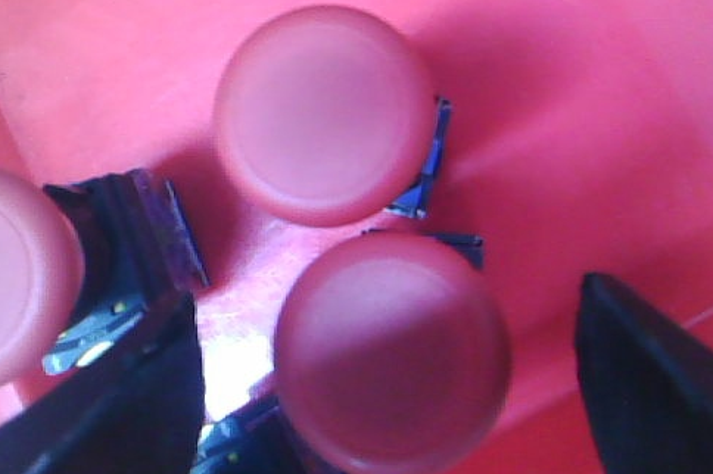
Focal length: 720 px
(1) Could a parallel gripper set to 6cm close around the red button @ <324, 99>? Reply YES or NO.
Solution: YES
